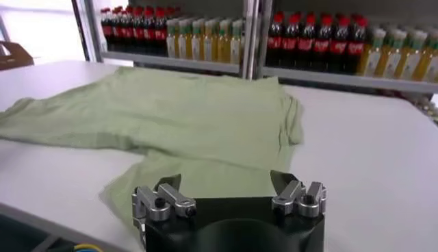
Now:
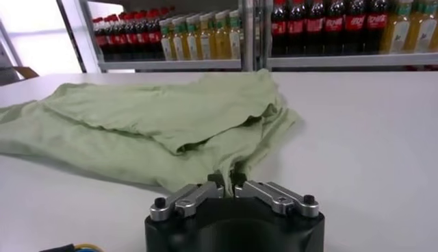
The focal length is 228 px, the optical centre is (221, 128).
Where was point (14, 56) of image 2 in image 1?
[1, 30]
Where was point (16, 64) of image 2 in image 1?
[2, 38]
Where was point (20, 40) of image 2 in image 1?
[9, 14]
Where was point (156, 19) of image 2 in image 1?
[163, 18]
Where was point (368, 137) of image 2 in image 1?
[337, 138]
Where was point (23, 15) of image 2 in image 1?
out of view
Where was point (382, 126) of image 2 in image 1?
[348, 131]
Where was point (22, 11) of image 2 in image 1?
out of view
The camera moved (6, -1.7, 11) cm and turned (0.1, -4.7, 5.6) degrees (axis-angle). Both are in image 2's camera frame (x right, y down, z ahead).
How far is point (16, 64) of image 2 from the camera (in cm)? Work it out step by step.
In image 1: (2, 38)
Lens distortion: small
Without the rotation = (2, 38) rotated by (-0.1, 4.7, -5.6) degrees = (29, 64)
Shift in x = 29 − 16 = 13 px
Pixels from centre = 29 − 221 = -192 px
Depth = (focal length × move right − pixels from centre × move ahead) ÷ shift = (228 × 6 − (-192) × 11) ÷ 13 = (1368 − (-2112)) ÷ 13 = 3480 ÷ 13 = 267.7 cm
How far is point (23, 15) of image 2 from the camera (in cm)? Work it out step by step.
In image 1: out of view, so can't triangulate
Depth by eye ≈ 226.1 cm
